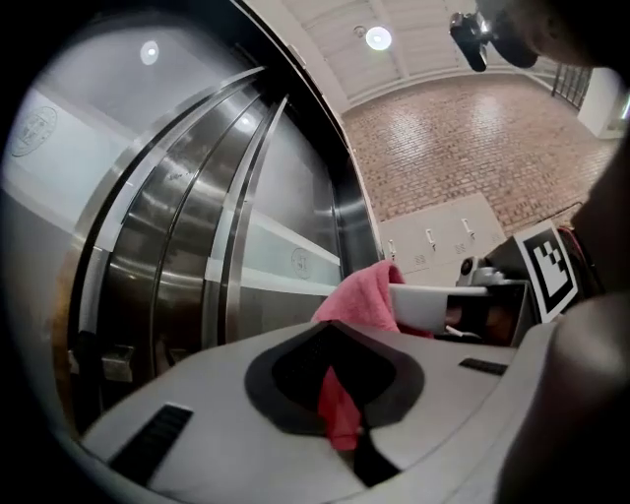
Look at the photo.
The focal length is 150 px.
depth of the spot at (383, 119)
Measure in feet. Leave out the unit.
6.5
How much more distant from the viewpoint is the spot at (351, 140) than the spot at (387, 144) (feet)? Leave out the unit.
1.4
Say which is nearer to the lens: the spot at (216, 204) or the spot at (336, 211).
spot at (216, 204)
